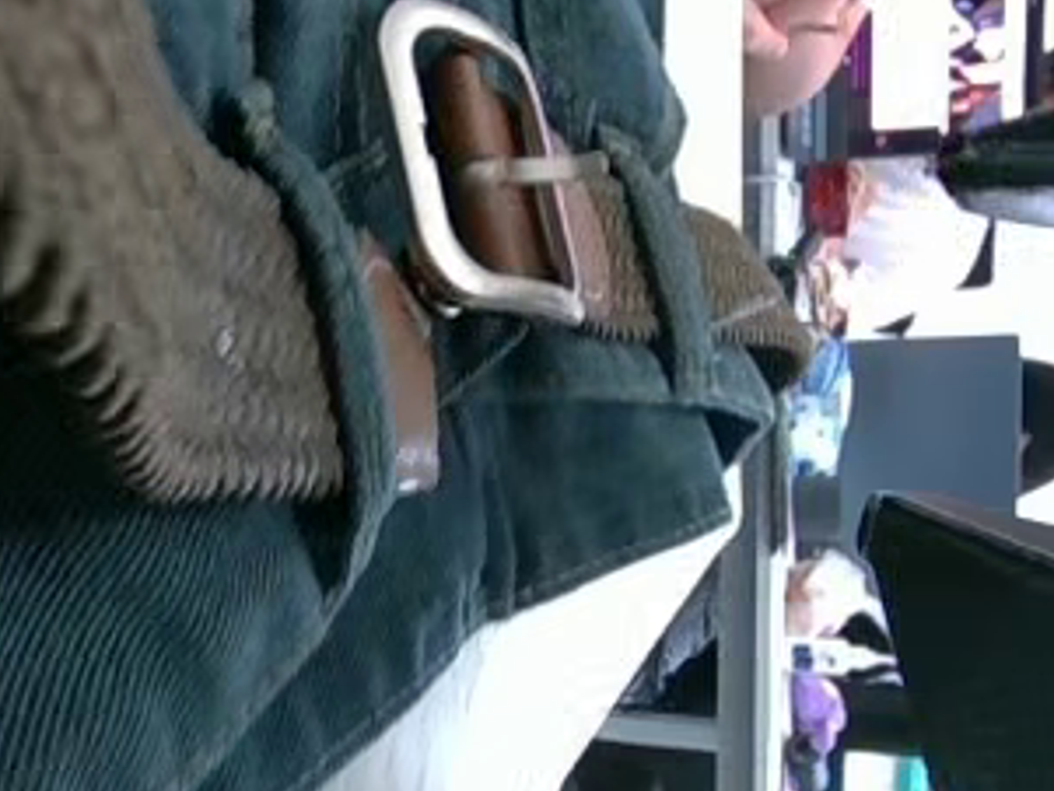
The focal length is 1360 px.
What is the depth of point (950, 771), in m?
0.090
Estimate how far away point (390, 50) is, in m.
0.153
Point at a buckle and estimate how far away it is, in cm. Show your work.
Location: (453, 278)
Endpoints: (461, 9), (509, 314)
Apparent size = √((509 - 461)² + (314 - 9)²) = 309 px
Actual size ≈ 3.8 cm
Depth = focal length × actual size / apparent size = 1360 × 3.8 / 309 = 16.7 cm
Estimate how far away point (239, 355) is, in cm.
10.2
